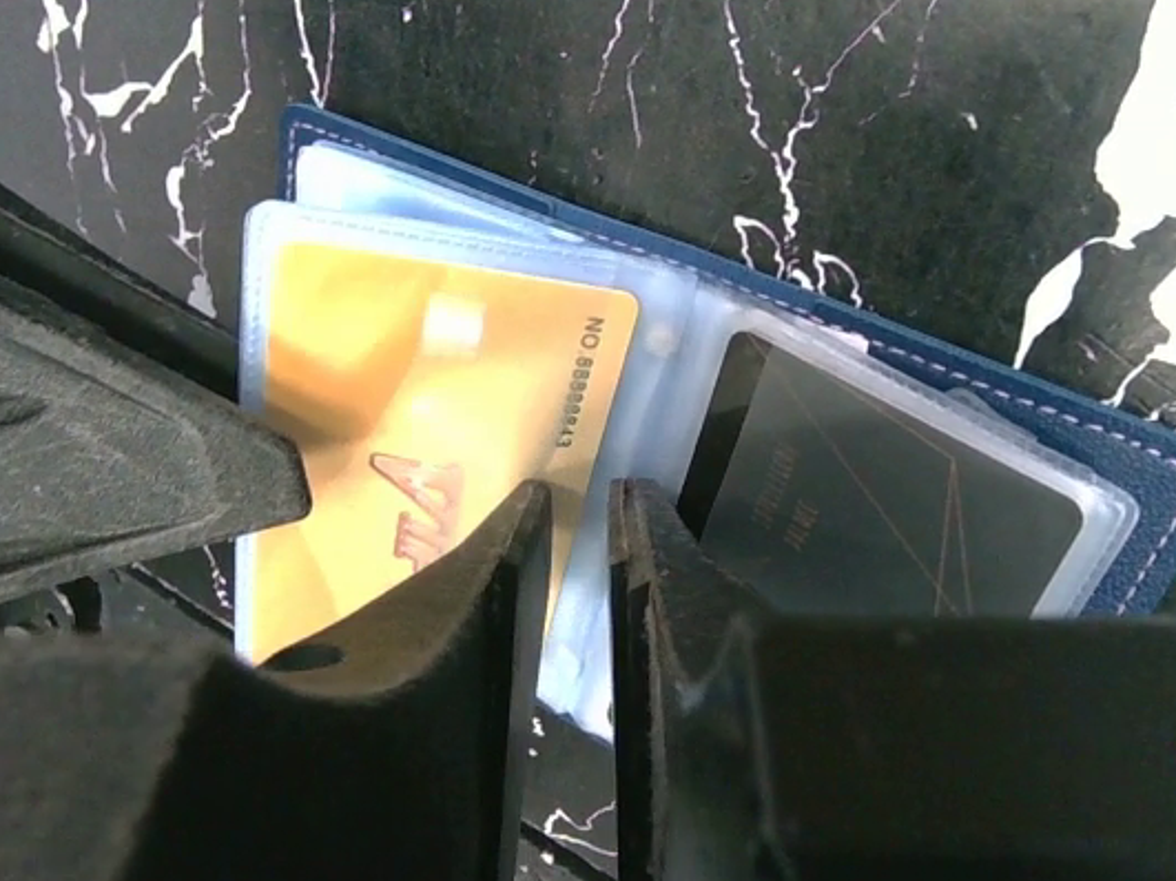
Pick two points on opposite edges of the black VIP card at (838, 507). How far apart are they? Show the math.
Physical size ≈ 5.4 cm
Edge pixels: (701, 438), (1033, 606)
Apparent size = √((1033 − 701)² + (606 − 438)²) = 372 px
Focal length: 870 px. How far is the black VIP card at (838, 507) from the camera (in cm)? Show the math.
Distance = focal length × physical size ÷ apparent size = 870 × 5.4 ÷ 372 = 12.6 cm
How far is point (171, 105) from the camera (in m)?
0.18
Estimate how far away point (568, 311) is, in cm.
13.5
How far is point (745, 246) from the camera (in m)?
0.13
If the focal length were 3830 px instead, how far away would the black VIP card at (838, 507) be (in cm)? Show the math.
Distance = focal length × physical size ÷ apparent size = 3830 × 5.4 ÷ 372 = 55.6 cm
